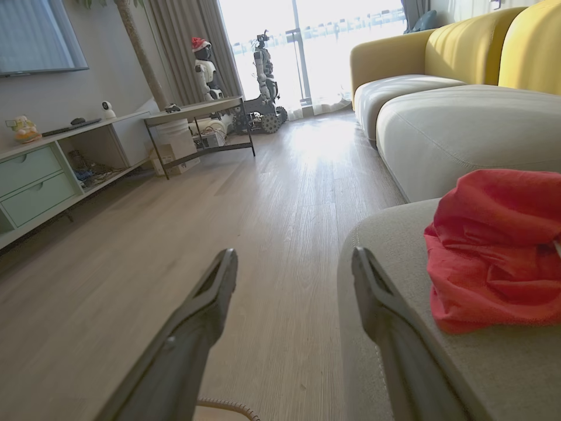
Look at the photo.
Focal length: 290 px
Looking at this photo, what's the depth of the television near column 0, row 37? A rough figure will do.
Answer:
About 165 centimetres
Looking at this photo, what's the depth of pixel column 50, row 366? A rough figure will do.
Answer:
About 79 centimetres
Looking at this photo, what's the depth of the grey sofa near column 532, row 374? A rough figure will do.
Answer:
About 19 centimetres
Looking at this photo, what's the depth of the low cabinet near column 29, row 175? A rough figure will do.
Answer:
About 145 centimetres
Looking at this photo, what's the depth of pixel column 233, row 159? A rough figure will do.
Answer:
About 242 centimetres
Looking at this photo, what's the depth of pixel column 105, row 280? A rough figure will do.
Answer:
About 114 centimetres
